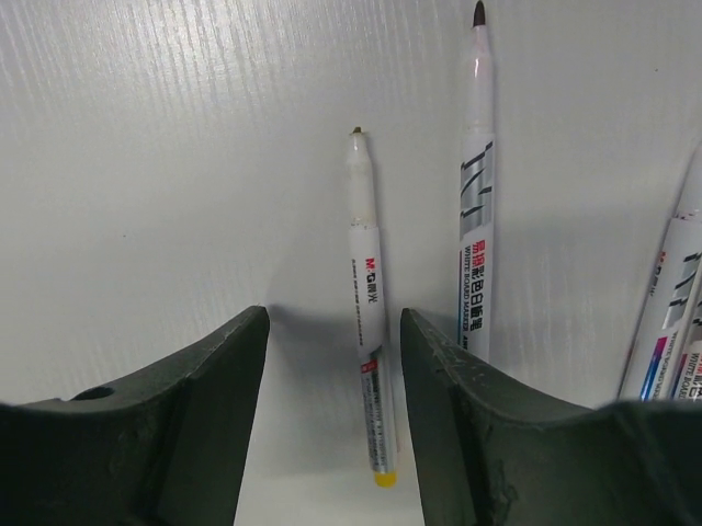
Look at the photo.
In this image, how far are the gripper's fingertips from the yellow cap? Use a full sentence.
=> The Euclidean distance from the gripper fingertips to the yellow cap is 6.7 cm.
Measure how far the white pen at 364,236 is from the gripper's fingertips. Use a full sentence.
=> The gap from the gripper tips to the white pen at 364,236 is around 3.0 cm.
